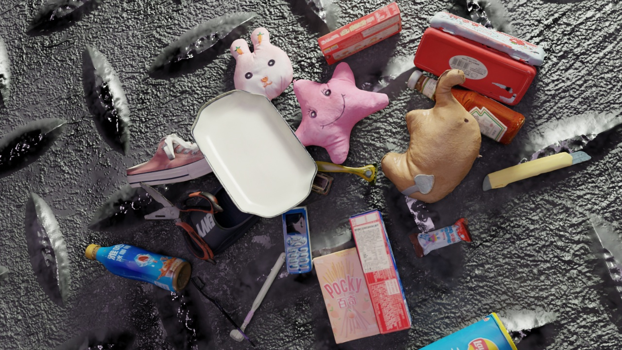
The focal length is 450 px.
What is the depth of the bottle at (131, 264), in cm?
88.8
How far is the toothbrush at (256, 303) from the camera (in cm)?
84.9
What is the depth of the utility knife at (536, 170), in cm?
76.2
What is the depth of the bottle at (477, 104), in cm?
78.2
